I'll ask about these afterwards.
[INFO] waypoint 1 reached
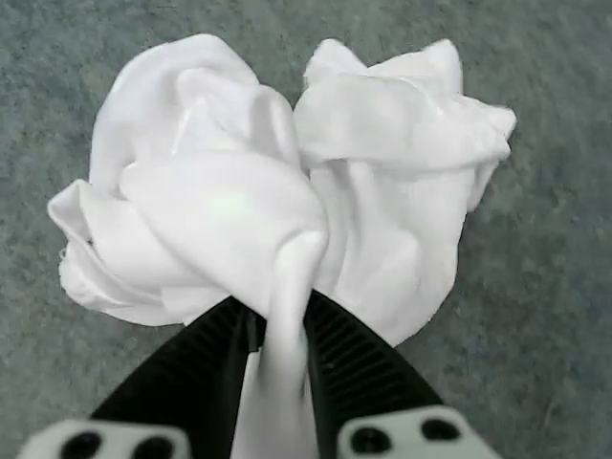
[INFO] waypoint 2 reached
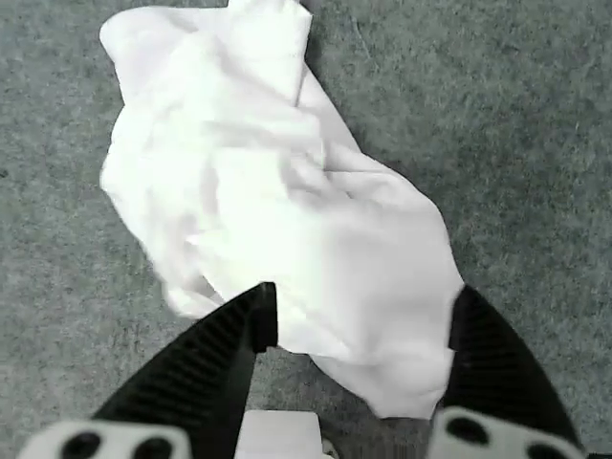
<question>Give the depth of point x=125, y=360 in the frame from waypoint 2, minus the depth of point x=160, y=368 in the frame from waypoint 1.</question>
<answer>17.5 cm</answer>
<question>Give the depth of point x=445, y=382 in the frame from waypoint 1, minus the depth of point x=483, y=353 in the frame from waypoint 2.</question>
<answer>16.2 cm</answer>
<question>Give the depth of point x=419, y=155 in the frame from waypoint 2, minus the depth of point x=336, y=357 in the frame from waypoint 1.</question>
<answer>16.0 cm</answer>
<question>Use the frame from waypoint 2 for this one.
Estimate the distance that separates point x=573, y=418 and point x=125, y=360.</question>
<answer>27.3 cm</answer>
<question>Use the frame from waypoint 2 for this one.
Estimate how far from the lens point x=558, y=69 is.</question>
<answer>25.7 cm</answer>
